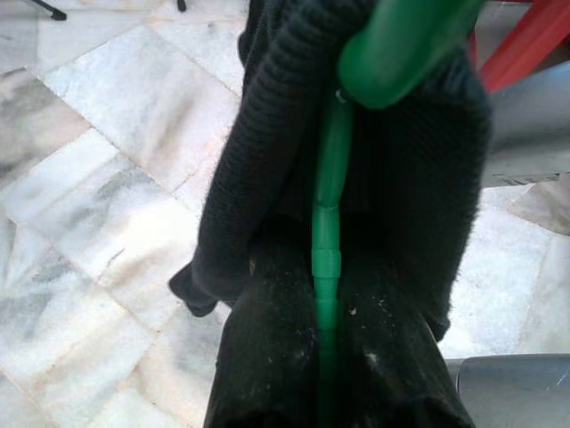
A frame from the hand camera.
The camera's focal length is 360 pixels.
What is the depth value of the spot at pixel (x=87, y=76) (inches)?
35.3 inches
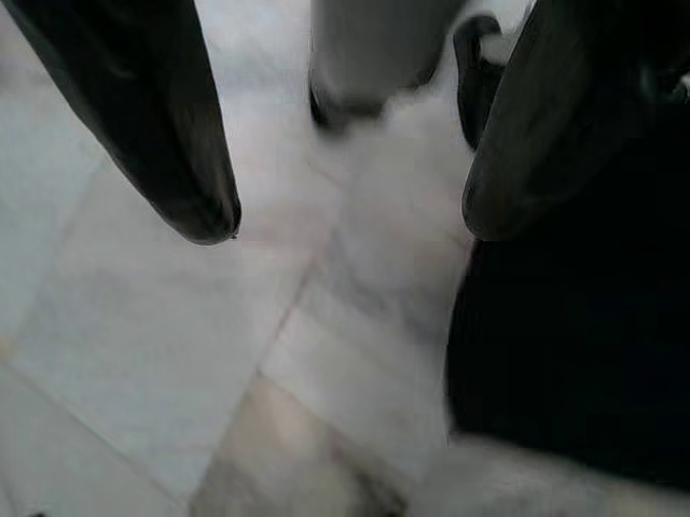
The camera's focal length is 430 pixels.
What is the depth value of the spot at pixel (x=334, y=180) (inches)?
22.1 inches
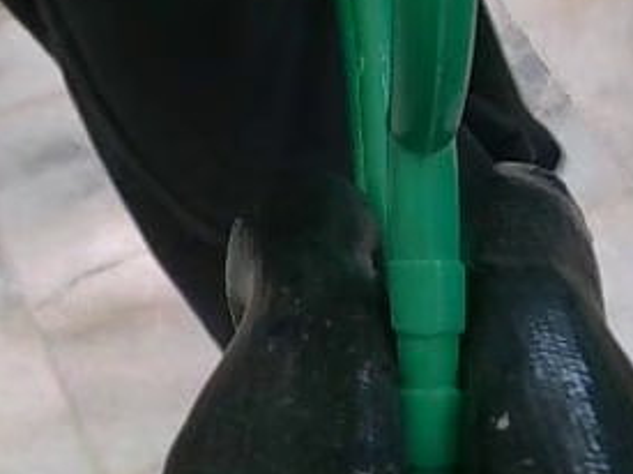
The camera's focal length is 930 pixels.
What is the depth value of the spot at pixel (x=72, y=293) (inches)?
34.2 inches
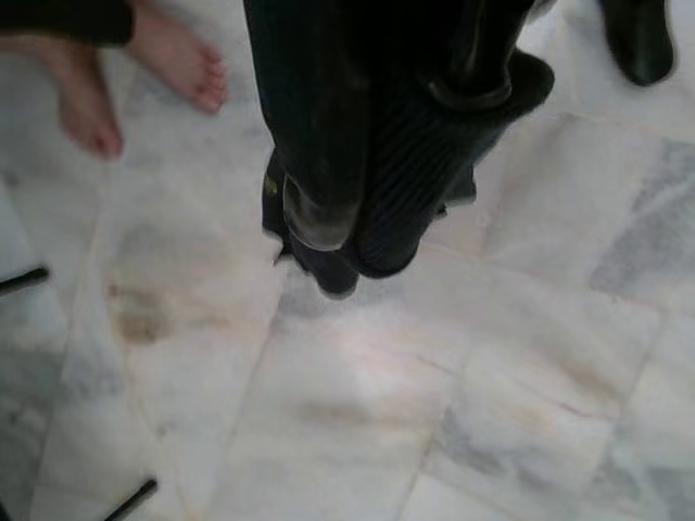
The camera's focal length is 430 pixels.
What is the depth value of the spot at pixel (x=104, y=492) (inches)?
28.5 inches
